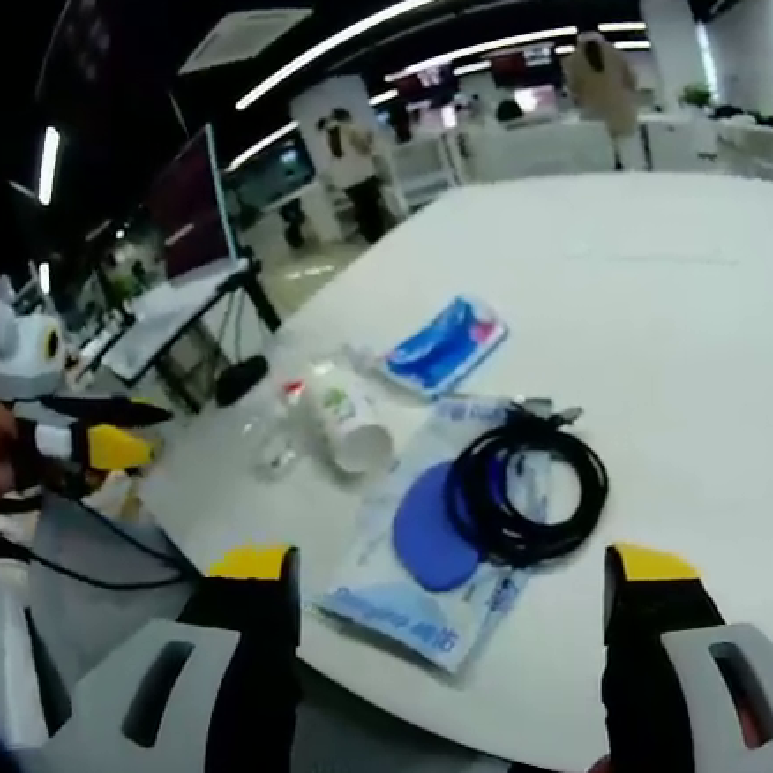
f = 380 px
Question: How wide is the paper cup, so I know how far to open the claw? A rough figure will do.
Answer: Roughly 5 cm.

